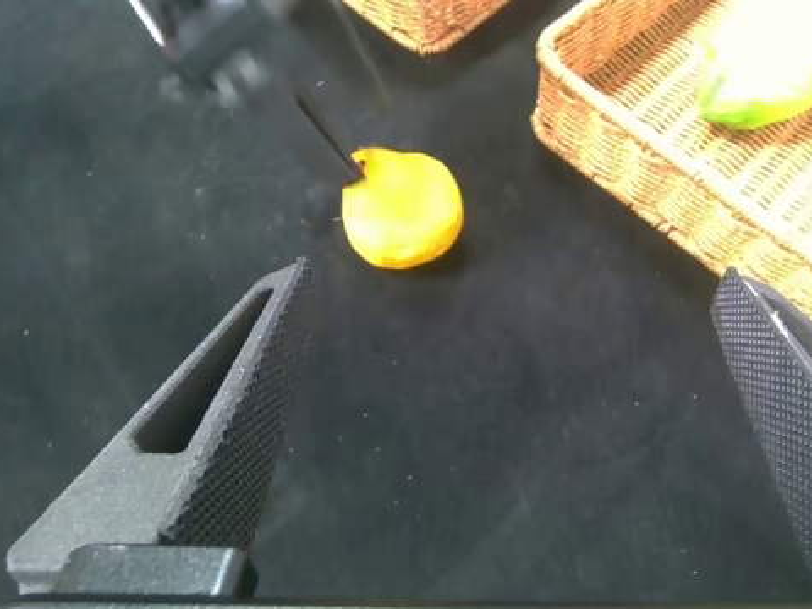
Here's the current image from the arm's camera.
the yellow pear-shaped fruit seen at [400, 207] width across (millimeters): 72
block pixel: not found
